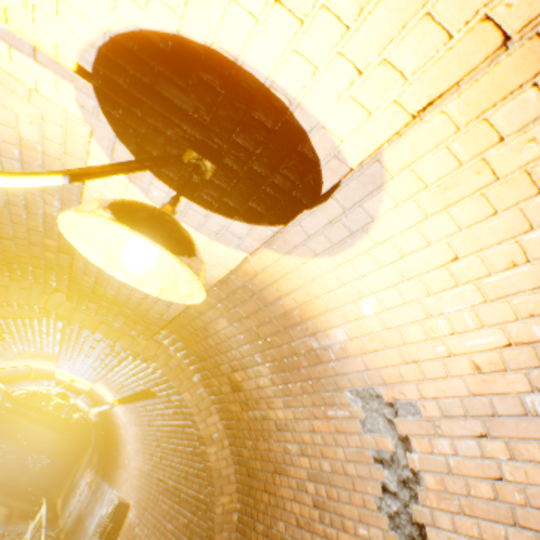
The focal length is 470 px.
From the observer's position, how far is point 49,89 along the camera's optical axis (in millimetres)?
1894

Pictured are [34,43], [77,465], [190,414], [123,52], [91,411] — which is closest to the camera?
[123,52]

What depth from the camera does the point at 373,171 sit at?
63.8 inches

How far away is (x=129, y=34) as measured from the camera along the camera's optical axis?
57.9 inches

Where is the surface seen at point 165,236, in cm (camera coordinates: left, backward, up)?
(28, -142, 9)

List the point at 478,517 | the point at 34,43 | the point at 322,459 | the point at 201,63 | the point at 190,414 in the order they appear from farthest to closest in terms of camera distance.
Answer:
the point at 190,414, the point at 322,459, the point at 478,517, the point at 34,43, the point at 201,63

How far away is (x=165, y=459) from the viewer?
805cm

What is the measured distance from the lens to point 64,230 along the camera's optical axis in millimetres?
1598

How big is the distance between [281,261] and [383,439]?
3.68ft

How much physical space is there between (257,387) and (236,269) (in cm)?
138

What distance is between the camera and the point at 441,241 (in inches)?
63.6

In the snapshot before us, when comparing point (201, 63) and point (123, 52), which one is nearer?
point (201, 63)

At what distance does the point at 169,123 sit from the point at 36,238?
231 cm

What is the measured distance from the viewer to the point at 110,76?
1669 mm

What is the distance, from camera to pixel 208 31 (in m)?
1.33

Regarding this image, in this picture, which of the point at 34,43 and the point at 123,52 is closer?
the point at 123,52

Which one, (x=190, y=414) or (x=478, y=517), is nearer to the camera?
(x=478, y=517)

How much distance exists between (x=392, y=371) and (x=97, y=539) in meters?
9.77

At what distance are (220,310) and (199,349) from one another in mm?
1086

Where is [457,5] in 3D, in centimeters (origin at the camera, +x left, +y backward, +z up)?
(-39, -96, 55)

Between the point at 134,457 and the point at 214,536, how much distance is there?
7.03 meters

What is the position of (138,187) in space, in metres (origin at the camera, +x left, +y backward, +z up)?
(0.56, -2.24, 0.36)

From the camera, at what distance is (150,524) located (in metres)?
8.02
